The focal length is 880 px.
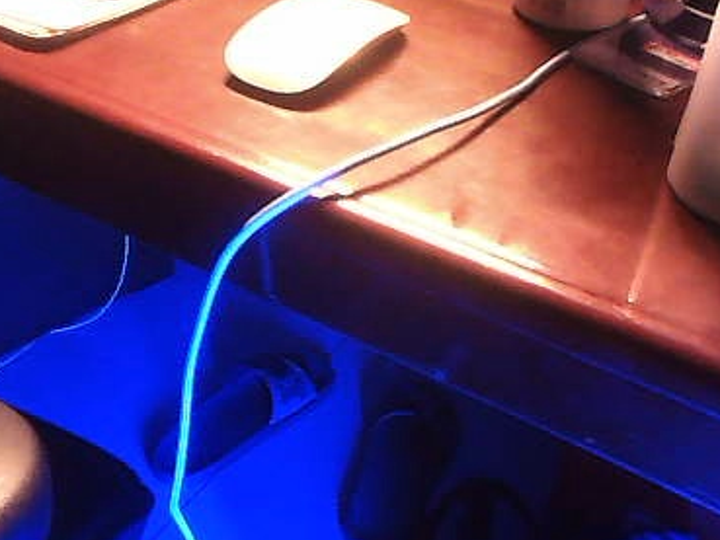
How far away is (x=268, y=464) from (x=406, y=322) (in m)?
0.904

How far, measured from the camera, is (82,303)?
4.635 feet

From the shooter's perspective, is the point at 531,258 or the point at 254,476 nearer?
the point at 531,258

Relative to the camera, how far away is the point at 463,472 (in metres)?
1.145

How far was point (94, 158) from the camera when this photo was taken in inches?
15.70

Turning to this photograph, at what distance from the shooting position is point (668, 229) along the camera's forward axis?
1.136 feet

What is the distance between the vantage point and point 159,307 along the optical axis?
1.449m

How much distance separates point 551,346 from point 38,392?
1124mm

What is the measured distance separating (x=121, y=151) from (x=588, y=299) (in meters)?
0.209

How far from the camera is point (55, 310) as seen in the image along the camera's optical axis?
4.514 ft

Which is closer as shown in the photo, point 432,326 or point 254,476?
point 432,326

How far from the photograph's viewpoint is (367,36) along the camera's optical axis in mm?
439

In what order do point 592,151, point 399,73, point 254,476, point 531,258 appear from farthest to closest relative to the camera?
1. point 254,476
2. point 399,73
3. point 592,151
4. point 531,258

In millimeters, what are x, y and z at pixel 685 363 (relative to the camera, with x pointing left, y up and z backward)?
(-109, -31, -296)

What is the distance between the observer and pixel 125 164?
0.391 m

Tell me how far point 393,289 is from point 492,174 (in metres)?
0.068

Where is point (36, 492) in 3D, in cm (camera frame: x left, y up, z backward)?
(11.3, -7.7, -31.7)

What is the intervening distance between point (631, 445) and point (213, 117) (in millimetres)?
219

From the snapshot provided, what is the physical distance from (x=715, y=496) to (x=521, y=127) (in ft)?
0.578

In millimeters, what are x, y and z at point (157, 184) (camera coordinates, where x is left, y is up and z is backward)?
(88, 37, -386)

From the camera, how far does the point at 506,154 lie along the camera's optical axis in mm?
383

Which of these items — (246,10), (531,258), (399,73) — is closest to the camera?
(531,258)

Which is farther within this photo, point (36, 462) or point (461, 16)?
point (461, 16)
